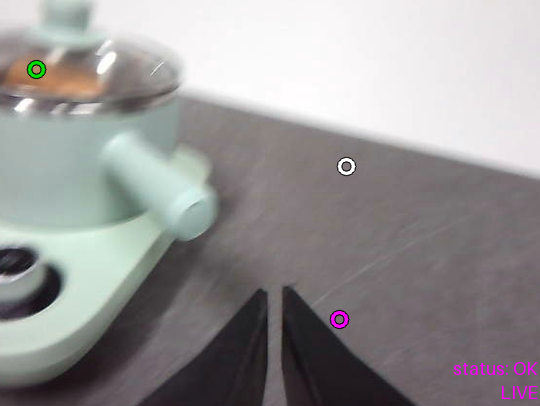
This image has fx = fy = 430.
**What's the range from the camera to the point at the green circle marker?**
27.1 centimetres.

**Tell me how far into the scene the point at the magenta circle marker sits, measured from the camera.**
34.4 centimetres.

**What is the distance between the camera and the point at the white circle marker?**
60.6 centimetres.

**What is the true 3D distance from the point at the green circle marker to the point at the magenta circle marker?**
27.4 centimetres.

